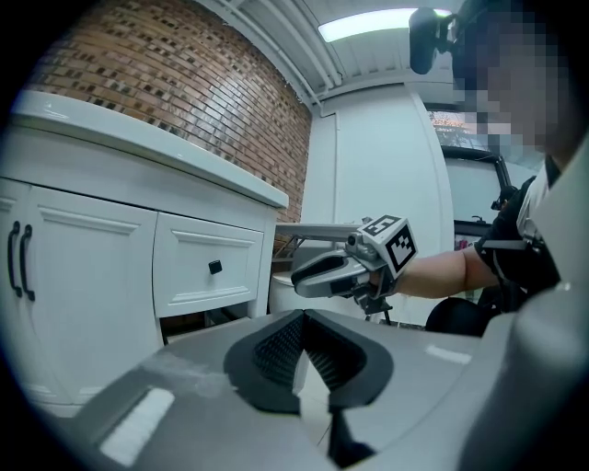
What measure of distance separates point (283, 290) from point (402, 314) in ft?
2.98

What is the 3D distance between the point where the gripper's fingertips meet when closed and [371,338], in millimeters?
62

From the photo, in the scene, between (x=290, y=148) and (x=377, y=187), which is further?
(x=290, y=148)

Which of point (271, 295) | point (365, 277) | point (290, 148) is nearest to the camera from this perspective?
point (365, 277)

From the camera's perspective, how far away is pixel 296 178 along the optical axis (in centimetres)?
131.2

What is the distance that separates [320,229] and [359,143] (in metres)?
1.14

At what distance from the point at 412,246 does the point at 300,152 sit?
4.863 feet

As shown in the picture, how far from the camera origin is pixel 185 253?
255 mm

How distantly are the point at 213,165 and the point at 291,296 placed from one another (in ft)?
2.22

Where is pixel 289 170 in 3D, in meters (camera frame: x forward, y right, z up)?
(1.214, -0.069, 0.614)

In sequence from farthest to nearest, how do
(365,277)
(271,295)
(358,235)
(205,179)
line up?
1. (271,295)
2. (205,179)
3. (358,235)
4. (365,277)

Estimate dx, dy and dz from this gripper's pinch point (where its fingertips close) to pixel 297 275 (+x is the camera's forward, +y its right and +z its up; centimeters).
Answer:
(10.9, -0.7, -1.0)

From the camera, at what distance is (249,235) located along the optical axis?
1.287 feet

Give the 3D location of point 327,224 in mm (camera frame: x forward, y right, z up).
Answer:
(675, 150, 58)

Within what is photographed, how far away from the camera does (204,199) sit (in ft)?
0.94

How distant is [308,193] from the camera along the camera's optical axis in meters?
1.40

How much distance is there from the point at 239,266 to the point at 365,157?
4.574ft

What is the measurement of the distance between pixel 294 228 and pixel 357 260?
0.60 m

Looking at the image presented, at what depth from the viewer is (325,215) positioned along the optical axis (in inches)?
50.66

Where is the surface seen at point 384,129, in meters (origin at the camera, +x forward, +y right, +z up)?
(1.054, 0.879, 1.086)

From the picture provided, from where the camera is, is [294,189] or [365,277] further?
[294,189]

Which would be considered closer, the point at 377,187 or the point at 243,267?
the point at 243,267

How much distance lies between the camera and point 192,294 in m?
0.27

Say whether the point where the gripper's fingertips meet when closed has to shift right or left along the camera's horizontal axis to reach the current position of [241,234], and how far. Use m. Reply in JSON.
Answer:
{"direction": "left", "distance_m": 0.161}

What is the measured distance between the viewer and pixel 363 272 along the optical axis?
0.18 meters

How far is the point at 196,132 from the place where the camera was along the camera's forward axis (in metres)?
0.55

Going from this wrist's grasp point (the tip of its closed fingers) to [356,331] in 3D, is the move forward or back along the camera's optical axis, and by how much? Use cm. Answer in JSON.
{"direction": "back", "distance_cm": 4.4}
